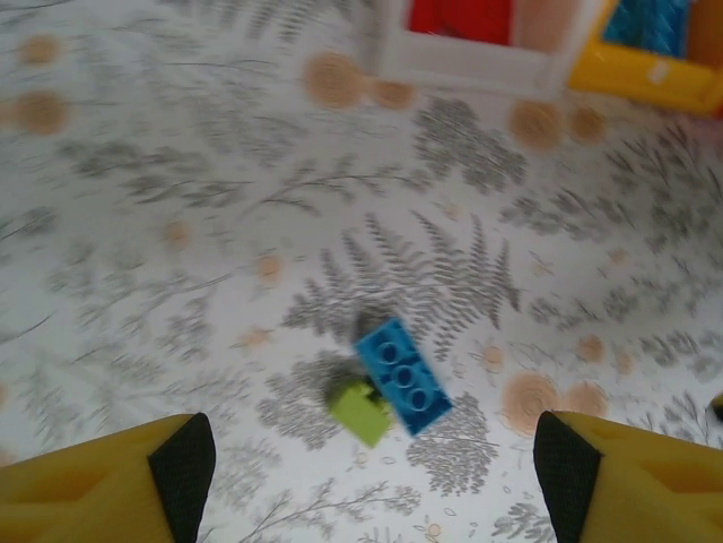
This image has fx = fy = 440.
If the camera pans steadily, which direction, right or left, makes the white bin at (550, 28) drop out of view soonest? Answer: Left
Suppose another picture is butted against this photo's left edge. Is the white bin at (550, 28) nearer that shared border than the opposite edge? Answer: No
